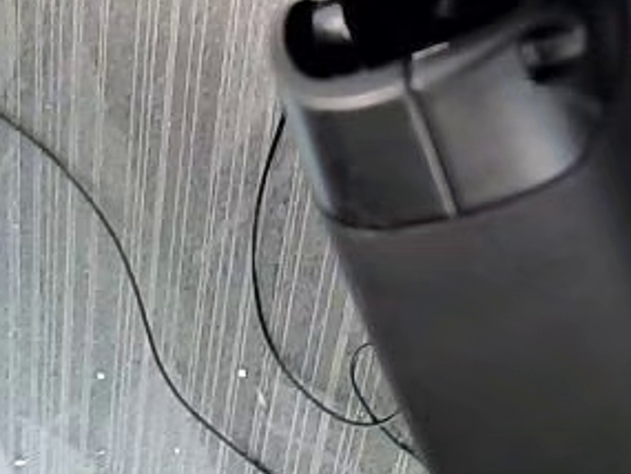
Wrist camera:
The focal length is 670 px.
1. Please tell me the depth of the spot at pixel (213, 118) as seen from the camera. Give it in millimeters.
Depth: 796 mm.
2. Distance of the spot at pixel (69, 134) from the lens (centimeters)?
Its depth is about 90.6 cm.
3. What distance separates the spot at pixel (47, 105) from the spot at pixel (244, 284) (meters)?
About 0.334 m apart.
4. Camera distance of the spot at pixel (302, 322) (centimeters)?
Somewhere near 81.7 cm.
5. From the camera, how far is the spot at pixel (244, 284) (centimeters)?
Close to 84.3 cm.
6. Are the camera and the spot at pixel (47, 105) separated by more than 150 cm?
no
